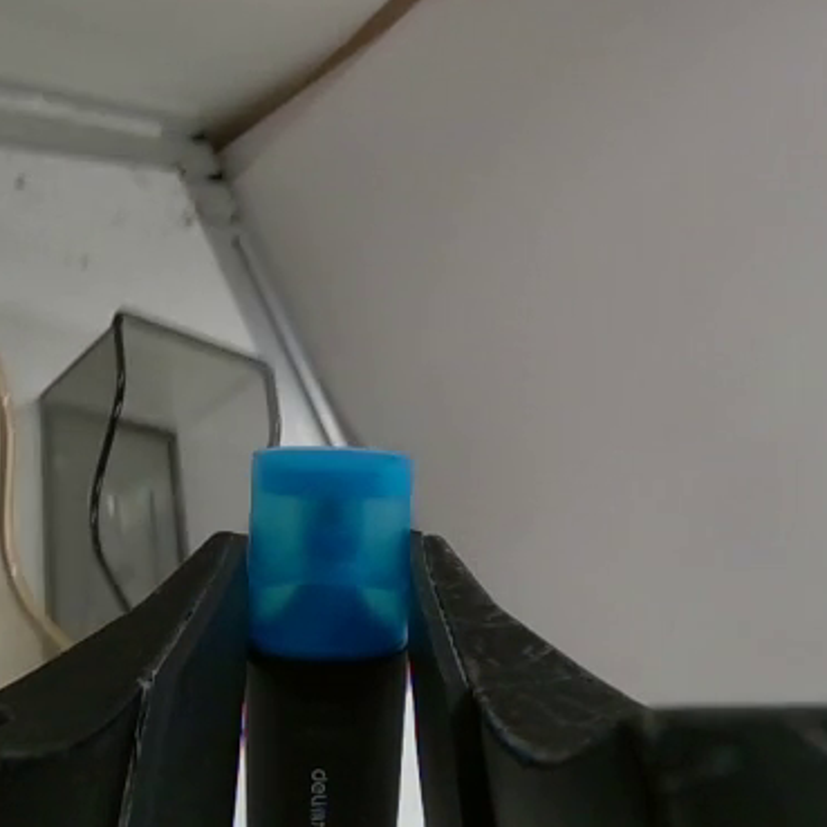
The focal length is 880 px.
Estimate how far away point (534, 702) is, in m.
0.076
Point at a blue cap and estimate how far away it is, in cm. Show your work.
Pixel: (328, 563)
Edge pixels: (327, 660), (332, 449)
Apparent size = √((332 − 327)² + (660 − 449)²) = 211 px
Real size ≈ 3.3 cm
Depth = focal length × real size ÷ apparent size = 880 × 3.3 ÷ 211 = 13.8 cm
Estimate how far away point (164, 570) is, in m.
0.376
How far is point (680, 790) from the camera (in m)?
0.032
